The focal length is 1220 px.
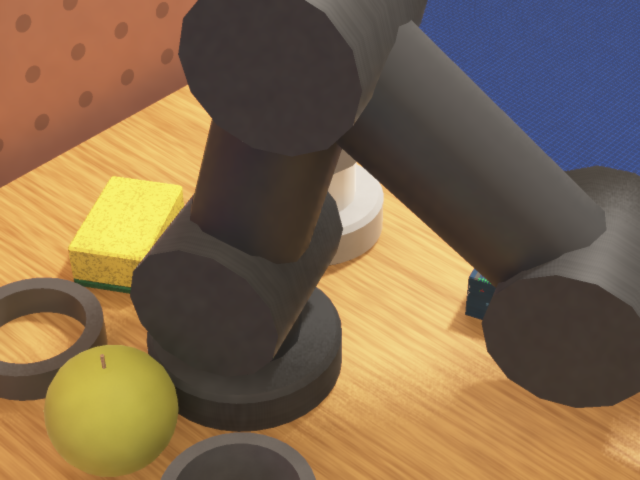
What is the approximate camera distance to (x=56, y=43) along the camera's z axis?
1031 mm

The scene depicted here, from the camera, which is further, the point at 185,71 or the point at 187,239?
the point at 187,239

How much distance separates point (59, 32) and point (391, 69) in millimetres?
476

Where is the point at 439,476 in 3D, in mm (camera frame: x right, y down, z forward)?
(76, 150, 775)

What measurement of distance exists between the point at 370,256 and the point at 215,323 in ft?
0.711

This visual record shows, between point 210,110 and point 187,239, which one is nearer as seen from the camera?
point 210,110

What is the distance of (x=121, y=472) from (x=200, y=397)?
2.81 inches

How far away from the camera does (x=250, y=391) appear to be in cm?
78.5

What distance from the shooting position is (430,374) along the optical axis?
84.3cm

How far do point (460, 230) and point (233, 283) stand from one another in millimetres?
140

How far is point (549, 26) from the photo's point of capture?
2.958 metres

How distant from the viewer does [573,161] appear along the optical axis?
2531 mm

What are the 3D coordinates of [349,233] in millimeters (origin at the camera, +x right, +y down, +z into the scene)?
(22, -5, 914)

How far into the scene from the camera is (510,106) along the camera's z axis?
2.691 m

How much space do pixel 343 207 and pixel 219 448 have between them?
25.7 cm

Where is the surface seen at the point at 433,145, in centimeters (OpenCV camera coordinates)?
(6.1, -5.1, 65.4)

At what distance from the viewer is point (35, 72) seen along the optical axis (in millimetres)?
1027

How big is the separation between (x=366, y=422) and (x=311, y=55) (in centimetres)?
29.9

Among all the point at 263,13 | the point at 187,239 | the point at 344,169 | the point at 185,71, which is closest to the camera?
the point at 263,13

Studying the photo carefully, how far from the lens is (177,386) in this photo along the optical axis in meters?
0.794

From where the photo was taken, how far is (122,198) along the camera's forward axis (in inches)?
36.93

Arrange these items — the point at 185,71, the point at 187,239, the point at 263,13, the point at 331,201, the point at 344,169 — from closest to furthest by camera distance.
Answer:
1. the point at 263,13
2. the point at 185,71
3. the point at 187,239
4. the point at 331,201
5. the point at 344,169

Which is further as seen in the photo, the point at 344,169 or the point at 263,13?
the point at 344,169
